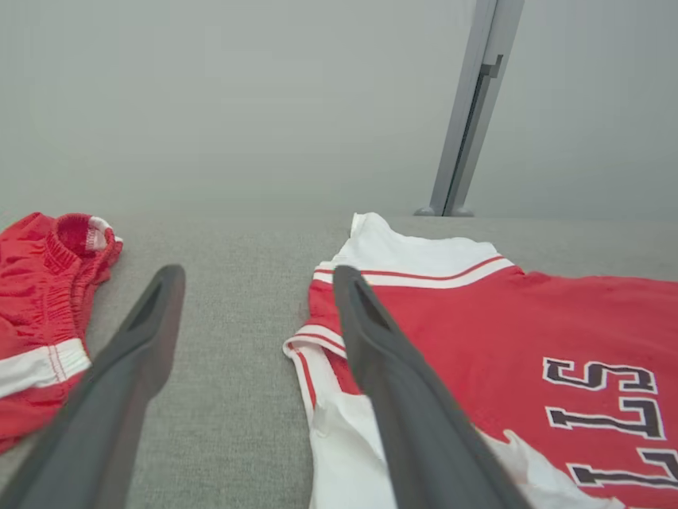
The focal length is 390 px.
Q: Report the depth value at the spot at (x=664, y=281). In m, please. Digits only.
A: 0.36
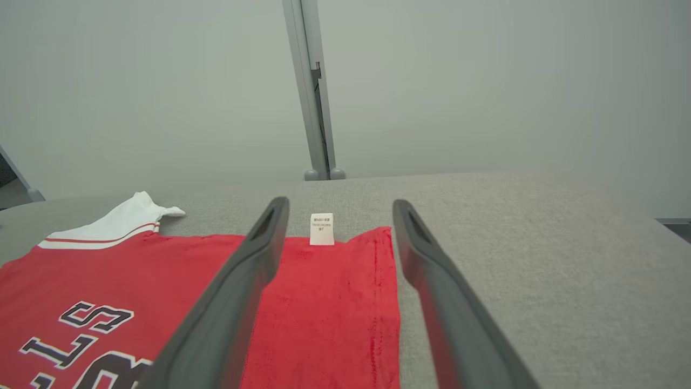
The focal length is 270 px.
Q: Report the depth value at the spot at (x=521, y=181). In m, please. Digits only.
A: 0.35
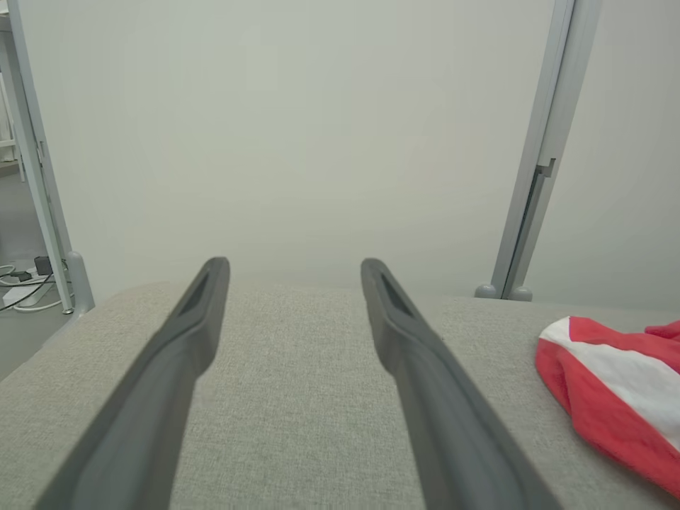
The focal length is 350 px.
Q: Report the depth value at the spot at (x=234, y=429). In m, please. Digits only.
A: 0.25
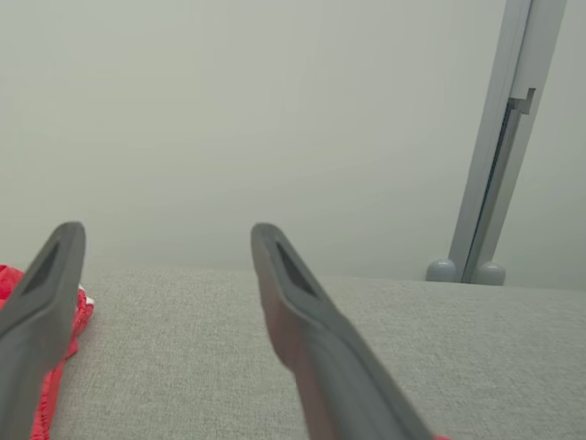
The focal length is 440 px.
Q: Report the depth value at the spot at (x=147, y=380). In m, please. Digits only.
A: 0.28
